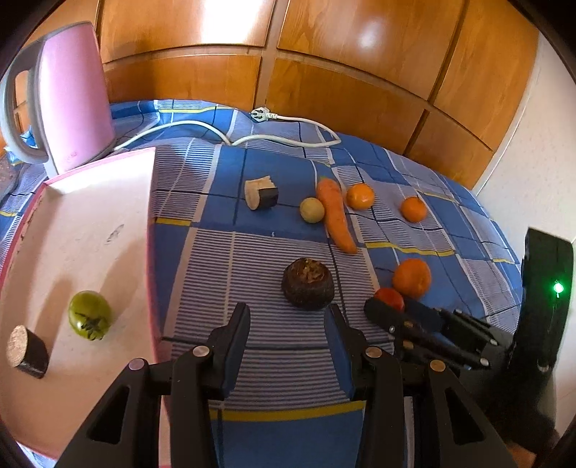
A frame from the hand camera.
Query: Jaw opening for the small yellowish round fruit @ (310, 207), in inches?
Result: 1.0 in
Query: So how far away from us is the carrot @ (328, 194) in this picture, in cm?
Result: 23.8 cm
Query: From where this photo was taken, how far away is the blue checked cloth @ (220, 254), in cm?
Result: 18.0 cm
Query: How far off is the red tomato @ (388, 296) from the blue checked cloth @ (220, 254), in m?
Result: 0.144 m
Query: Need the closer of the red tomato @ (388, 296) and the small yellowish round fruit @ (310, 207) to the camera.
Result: the red tomato
